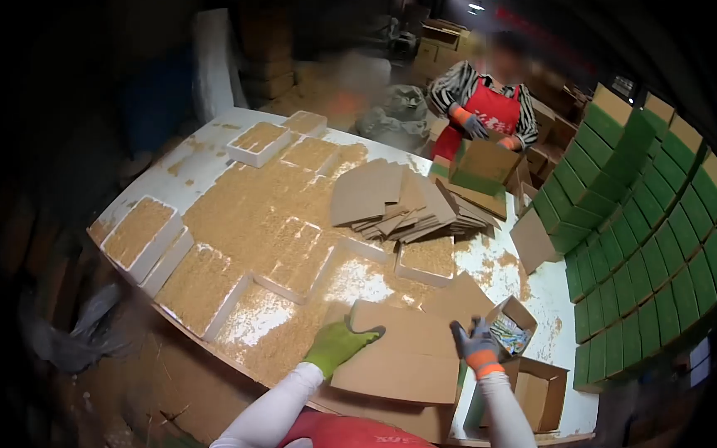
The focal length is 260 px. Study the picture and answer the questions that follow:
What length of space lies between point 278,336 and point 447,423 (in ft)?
1.74

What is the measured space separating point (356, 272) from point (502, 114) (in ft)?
3.46

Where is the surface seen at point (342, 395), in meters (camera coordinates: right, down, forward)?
(-0.037, 0.416, 0.518)

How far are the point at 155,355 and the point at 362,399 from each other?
1427 millimetres

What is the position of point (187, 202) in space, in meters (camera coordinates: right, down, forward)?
(-0.706, -0.087, 0.878)

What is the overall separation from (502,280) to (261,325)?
0.89 m

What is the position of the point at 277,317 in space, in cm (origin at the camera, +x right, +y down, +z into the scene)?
(-23.1, 26.9, 67.3)

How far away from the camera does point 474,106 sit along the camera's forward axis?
1086mm

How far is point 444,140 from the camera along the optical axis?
135.0 cm

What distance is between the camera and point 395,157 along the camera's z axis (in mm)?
1261

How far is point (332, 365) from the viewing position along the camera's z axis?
37.4 centimetres

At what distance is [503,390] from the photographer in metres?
0.33

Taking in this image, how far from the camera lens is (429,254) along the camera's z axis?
0.82m

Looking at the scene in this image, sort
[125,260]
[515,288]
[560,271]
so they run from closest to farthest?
[125,260] < [515,288] < [560,271]

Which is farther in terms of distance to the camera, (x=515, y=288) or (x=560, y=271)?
(x=560, y=271)

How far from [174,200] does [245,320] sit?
24.72 inches

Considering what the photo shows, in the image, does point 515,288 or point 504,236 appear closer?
point 515,288

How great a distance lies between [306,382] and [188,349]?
126.4 centimetres

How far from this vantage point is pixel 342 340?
1.377 feet

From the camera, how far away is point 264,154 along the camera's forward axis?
956 mm

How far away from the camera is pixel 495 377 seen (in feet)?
1.14

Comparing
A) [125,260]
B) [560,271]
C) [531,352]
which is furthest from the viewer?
[560,271]

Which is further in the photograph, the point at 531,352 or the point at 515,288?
the point at 515,288
